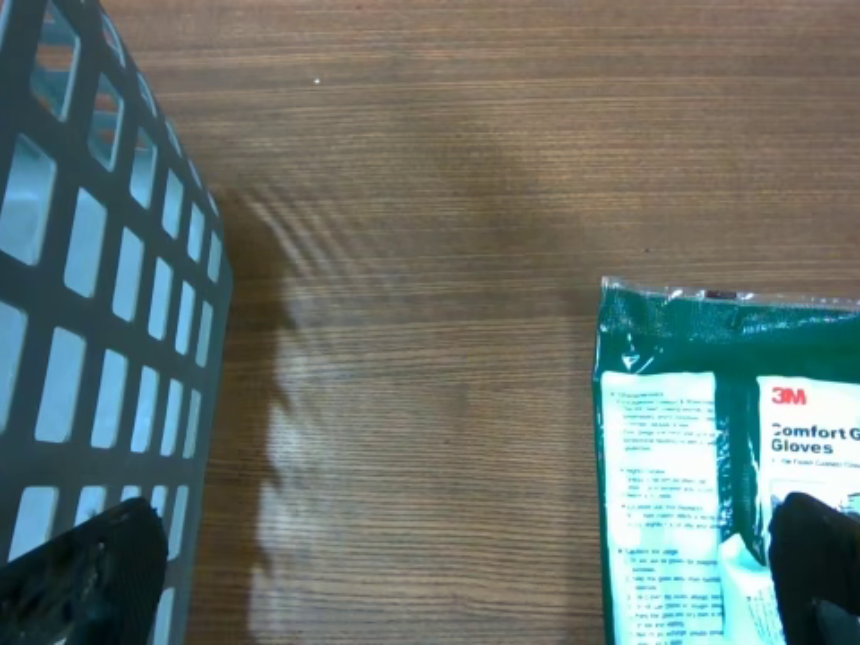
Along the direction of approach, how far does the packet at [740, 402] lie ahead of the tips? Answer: about 15.3 centimeters
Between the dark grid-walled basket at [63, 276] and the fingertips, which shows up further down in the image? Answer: the fingertips
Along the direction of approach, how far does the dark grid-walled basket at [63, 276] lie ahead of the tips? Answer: about 6.2 centimeters
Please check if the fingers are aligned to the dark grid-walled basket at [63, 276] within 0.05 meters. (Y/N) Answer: N
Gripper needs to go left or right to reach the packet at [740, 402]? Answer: right
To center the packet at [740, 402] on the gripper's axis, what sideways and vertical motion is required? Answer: right: 12.5 centimeters / down: 7.7 centimeters
